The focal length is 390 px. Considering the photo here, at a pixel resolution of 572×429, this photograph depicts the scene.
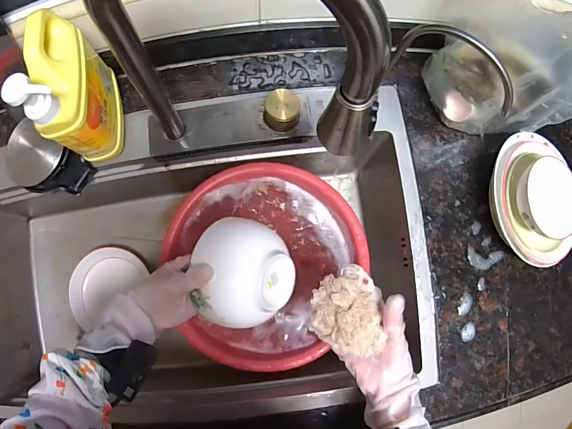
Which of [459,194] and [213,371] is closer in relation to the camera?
[459,194]

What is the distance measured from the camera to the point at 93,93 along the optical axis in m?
0.395

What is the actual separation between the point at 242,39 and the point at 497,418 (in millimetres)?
1484

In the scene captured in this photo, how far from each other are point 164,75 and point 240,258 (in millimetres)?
303

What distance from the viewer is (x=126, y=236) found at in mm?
695

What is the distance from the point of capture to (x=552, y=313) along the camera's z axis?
0.515m

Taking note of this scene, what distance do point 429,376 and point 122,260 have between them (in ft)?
1.864

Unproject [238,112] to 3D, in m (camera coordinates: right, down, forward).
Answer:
(-0.064, -0.143, 0.528)

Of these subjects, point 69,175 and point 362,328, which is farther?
point 69,175

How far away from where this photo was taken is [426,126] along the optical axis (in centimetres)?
54.8

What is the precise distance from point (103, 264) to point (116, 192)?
0.141m

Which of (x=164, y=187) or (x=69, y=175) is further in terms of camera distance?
(x=164, y=187)

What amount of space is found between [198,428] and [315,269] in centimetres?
30.9

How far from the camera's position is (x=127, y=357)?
1.276 ft

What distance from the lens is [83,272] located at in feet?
2.196

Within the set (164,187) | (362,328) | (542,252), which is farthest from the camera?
(164,187)

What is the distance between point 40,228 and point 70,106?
18.42 inches

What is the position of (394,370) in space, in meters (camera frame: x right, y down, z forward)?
(0.130, 0.180, 0.415)

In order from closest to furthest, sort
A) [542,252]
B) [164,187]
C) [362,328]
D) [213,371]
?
[362,328] → [542,252] → [164,187] → [213,371]

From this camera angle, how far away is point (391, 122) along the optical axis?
0.547 metres

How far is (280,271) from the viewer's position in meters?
0.501

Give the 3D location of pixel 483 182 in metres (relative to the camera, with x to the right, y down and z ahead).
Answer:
(0.303, -0.055, 0.540)

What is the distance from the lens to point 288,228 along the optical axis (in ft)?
2.090
